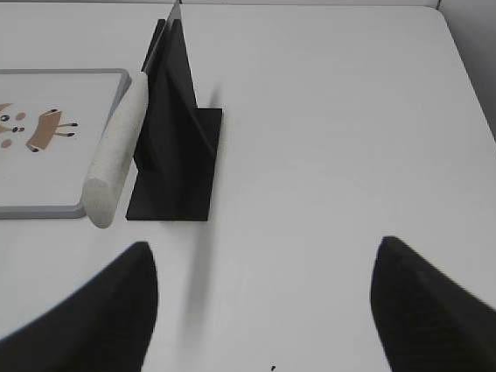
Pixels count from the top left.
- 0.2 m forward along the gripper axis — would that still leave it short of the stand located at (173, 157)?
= Yep
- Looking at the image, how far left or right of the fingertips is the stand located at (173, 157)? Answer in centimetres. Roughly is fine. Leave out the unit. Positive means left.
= 8
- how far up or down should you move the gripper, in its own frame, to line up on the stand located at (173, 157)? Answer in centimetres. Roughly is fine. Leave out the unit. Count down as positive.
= 7
